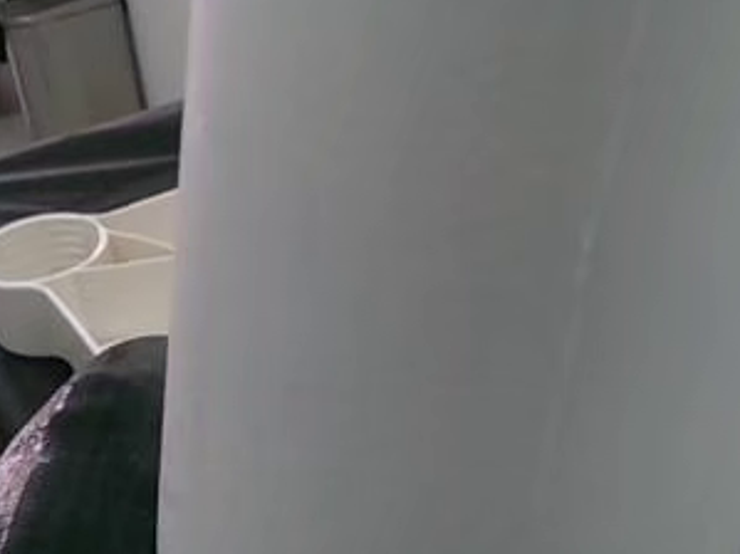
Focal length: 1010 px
### Give the depth of the point at [122, 520] relative to the camera.
Roughly 2.4 inches.

### Quick one: depth of the point at [508, 92]?
Roughly 2.2 inches.

### How far from the camera would you say the point at [204, 216] is?
Roughly 2.3 inches.

